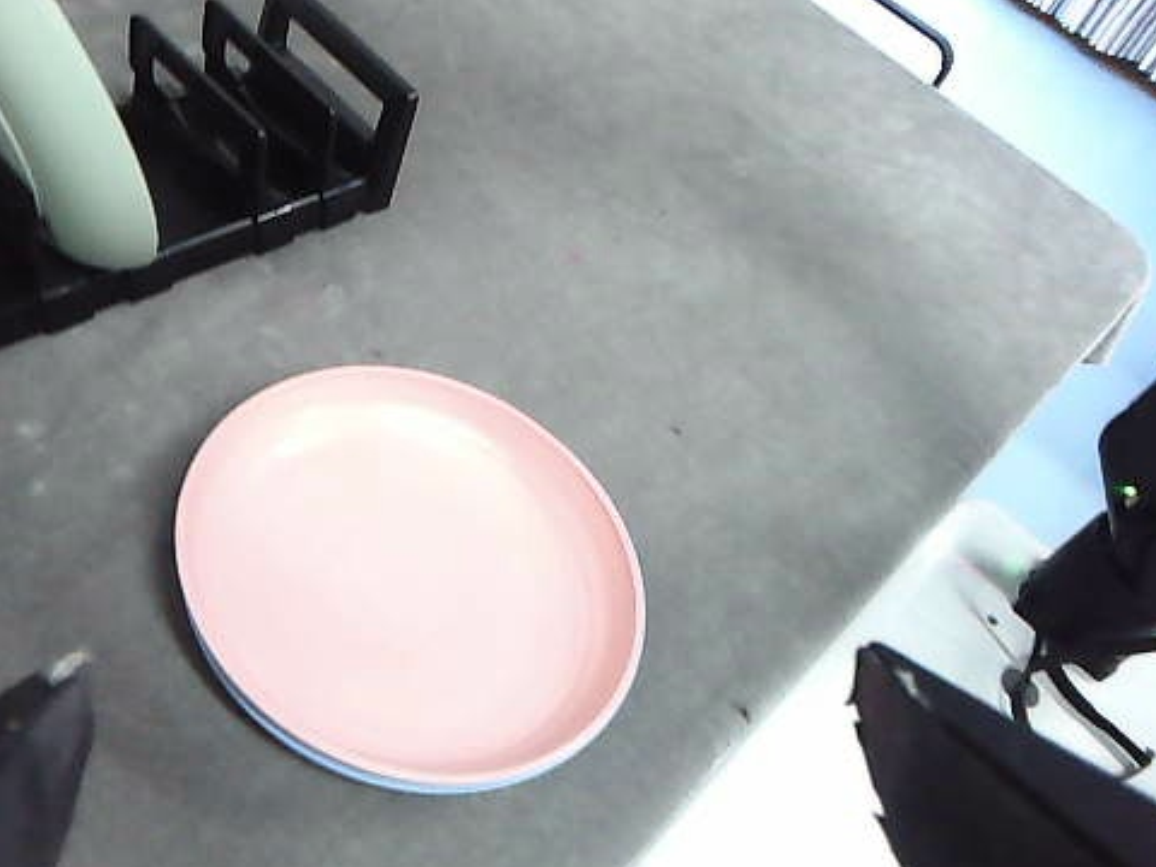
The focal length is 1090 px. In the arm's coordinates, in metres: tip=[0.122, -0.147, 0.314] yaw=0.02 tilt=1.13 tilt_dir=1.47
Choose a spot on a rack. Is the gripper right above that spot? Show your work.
Rack: pixel (49, 227)
Spot straight below the gripper: below the picture
Error right in the picture ≈ -0.137 m
Error up in the picture ≈ 0.319 m
Picture right, in the arm's axes = (cos(yaw), sin(yaw)) = (cos(0.02), sin(0.02)) = (1.000, 0.020)
Picture up, in the arm's axes = (-sin(yaw), cos(yaw)) = (-0.020, 1.000)
Move = error right × picture right + error up × picture up = -0.137 × (1.000, 0.020) + 0.319 × (-0.020, 1.000) = (-0.143, 0.316) m
New position = tip + move = (0.122, -0.147) + (-0.143, 0.316) = (-0.021, 0.169) m
Distance to move = √((-0.143)² + 0.316²) = 0.347 m
Lined up (within 0.02 m)? 0.347 ≥ 0.02, so no
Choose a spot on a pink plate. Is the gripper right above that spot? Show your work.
Pink plate: pixel (410, 576)
Spot straight below the gripper: below the picture
Error right in the picture ≈ 0.039 m
Error up in the picture ≈ 0.216 m
Picture right, in the arm's axes = (cos(yaw), sin(yaw)) = (cos(0.02), sin(0.02)) = (1.000, 0.020)
Picture up, in the arm's axes = (-sin(yaw), cos(yaw)) = (-0.020, 1.000)
Move = error right × picture right + error up × picture up = 0.039 × (1.000, 0.020) + 0.216 × (-0.020, 1.000) = (0.035, 0.217) m
New position = tip + move = (0.122, -0.147) + (0.035, 0.217) = (0.157, 0.070) m
Distance to move = √(0.035² + 0.217²) = 0.220 m
Lined up (within 0.02 m)? 0.220 ≥ 0.02, so no
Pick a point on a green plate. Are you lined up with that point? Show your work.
Green plate: pixel (1, 59)
Spot straight below the gripper: below the picture
Error right in the picture ≈ -0.140 m
Error up in the picture ≈ 0.288 m
Picture right, in the arm's axes = (cos(yaw), sin(yaw)) = (cos(0.02), sin(0.02)) = (1.000, 0.020)
Picture up, in the arm's axes = (-sin(yaw), cos(yaw)) = (-0.020, 1.000)
Move = error right × picture right + error up × picture up = -0.140 × (1.000, 0.020) + 0.288 × (-0.020, 1.000) = (-0.146, 0.285) m
New position = tip + move = (0.122, -0.147) + (-0.146, 0.285) = (-0.024, 0.138) m
Distance to move = √((-0.146)² + 0.285²) = 0.320 m
Lined up (within 0.02 m)? 0.320 ≥ 0.02, so no
